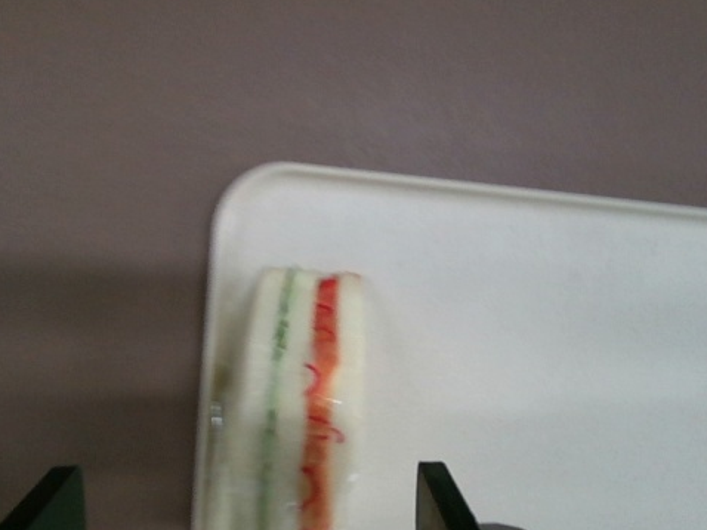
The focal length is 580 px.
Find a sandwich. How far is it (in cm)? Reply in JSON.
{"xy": [293, 430], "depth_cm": 19.8}
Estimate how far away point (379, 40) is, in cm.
27.6
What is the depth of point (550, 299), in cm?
30.0
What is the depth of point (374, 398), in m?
0.294
